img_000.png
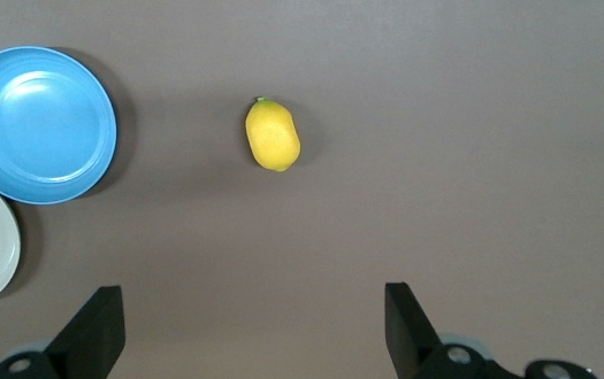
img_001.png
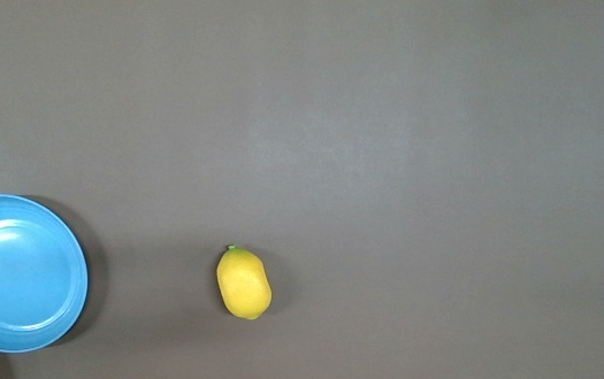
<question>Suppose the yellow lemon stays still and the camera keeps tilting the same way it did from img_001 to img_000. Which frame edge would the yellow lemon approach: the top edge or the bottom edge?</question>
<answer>the top edge</answer>
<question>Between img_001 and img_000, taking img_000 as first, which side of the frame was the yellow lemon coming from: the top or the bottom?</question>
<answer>the top</answer>
